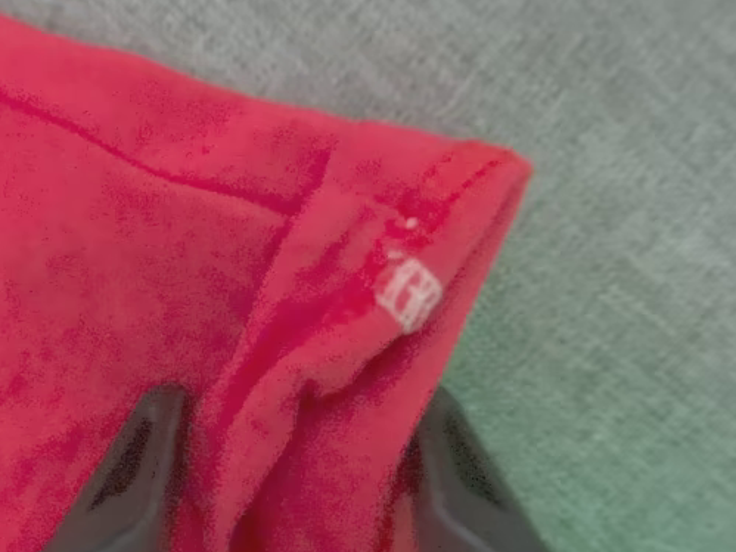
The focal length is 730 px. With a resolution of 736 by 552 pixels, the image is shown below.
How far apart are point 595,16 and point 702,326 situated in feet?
0.137

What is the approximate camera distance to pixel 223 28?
0.091 m

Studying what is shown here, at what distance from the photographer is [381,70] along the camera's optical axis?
0.092 meters

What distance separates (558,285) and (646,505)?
3.0 cm

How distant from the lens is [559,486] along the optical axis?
9.6 cm

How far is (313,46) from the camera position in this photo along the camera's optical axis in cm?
9.1

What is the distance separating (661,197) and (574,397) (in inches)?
1.09

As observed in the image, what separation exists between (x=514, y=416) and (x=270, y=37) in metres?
0.057

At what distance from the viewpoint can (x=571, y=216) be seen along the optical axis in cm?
9.6

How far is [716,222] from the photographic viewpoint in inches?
3.88

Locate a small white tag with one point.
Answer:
[406,290]

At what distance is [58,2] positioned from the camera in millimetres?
90

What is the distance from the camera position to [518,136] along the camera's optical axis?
3.73 inches

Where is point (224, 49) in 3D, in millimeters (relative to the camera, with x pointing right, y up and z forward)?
(-18, 29, 91)

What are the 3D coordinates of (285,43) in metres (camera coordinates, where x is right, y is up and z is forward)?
(-0.010, 0.029, 0.091)
